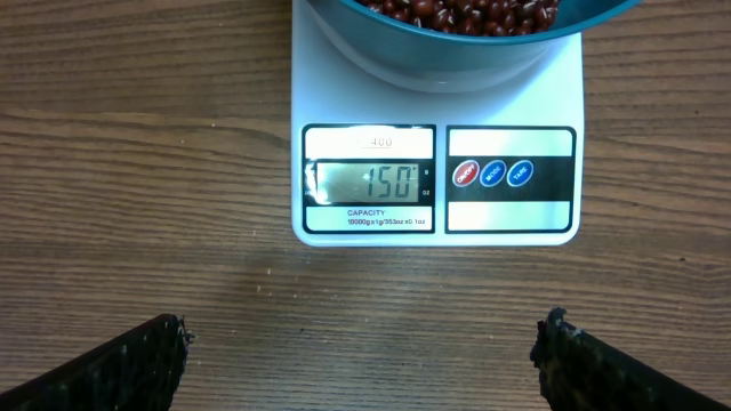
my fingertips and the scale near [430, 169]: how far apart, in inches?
4.5 in
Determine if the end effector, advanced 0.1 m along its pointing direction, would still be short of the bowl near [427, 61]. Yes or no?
no
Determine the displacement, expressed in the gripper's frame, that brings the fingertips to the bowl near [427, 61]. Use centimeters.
right 2.4 cm, up 6.0 cm and forward 8.0 cm
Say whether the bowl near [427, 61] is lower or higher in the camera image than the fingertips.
higher
